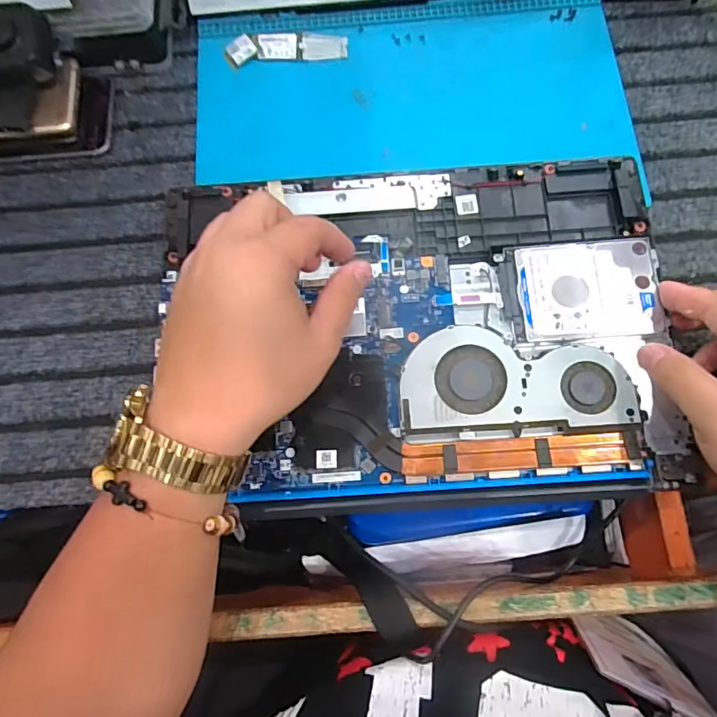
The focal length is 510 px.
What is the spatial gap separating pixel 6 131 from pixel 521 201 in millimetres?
399

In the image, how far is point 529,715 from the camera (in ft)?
0.975

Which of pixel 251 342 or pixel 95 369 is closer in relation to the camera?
pixel 251 342

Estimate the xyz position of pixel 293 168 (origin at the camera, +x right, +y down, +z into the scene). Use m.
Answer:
(-0.051, -0.152, 0.422)

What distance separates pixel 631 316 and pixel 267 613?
0.310 metres

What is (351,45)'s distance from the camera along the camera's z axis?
1.473ft

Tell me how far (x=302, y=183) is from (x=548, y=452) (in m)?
0.264

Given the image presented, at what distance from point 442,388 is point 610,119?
27.0 centimetres

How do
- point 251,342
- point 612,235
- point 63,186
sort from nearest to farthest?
point 251,342, point 612,235, point 63,186

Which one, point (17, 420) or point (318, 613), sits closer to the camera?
point (318, 613)

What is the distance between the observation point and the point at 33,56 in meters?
0.406

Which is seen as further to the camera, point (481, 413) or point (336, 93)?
point (336, 93)

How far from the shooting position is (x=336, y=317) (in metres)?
0.287

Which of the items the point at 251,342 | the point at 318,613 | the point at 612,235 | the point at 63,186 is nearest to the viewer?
the point at 251,342

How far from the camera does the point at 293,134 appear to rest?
432 mm

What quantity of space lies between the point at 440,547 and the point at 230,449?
0.206 metres

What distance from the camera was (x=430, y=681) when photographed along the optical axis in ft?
1.011

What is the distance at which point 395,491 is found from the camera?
0.325m

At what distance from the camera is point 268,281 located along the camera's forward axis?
0.259 m

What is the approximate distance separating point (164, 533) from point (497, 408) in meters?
0.207

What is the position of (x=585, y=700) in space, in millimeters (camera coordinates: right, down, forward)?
(143, 214, 308)

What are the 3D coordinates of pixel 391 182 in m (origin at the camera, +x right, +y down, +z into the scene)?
(0.026, -0.133, 0.395)

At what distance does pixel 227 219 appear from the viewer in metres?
0.286
